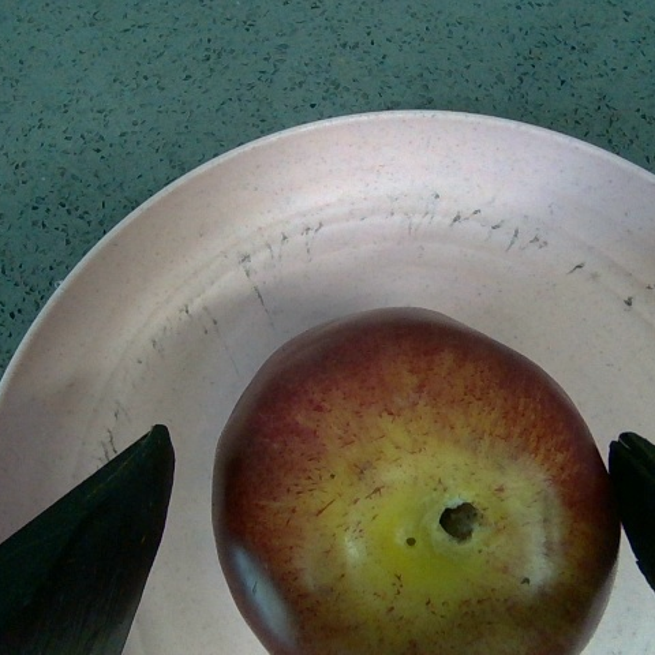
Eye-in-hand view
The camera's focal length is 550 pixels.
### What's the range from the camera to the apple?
Around 8.1 centimeters.

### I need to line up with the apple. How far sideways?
Right by 0.3 centimeters.

